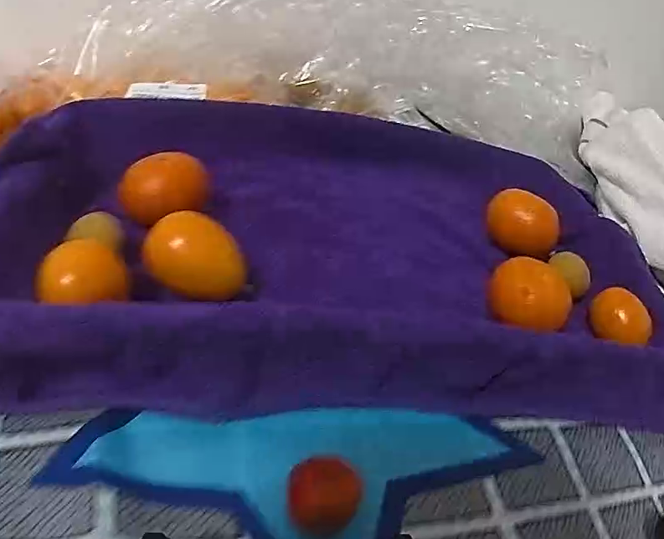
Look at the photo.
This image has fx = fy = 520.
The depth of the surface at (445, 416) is 183 mm.
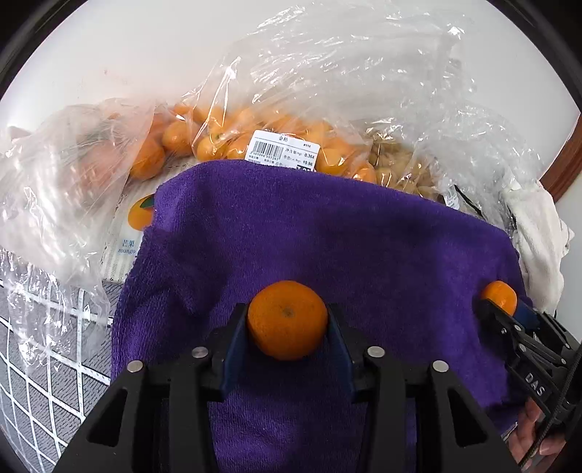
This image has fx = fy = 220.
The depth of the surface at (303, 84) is 160 mm.
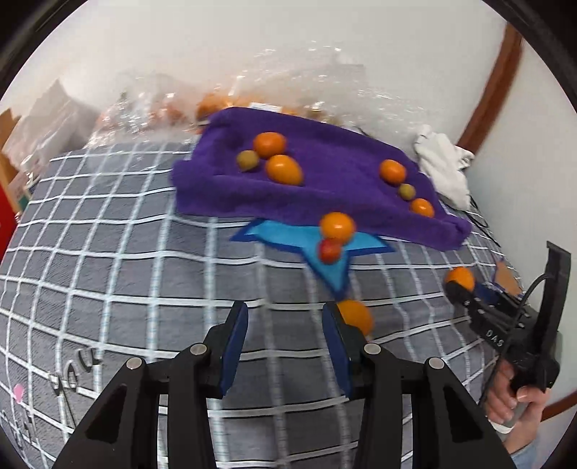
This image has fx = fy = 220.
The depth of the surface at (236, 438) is 97 mm.
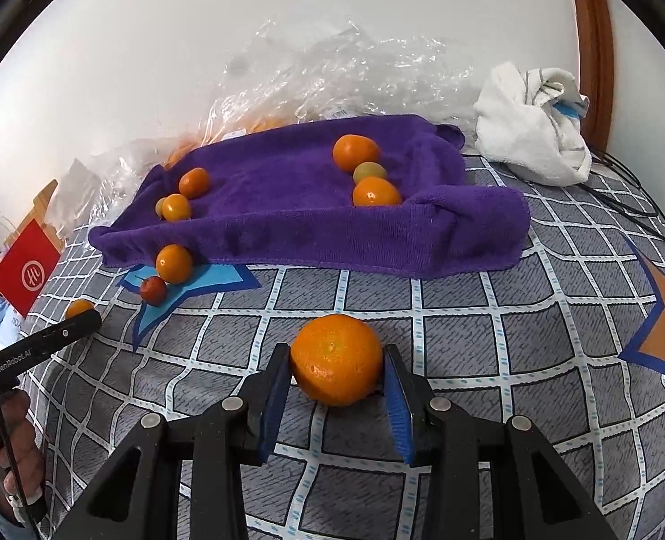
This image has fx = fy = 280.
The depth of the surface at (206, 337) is 155 mm.
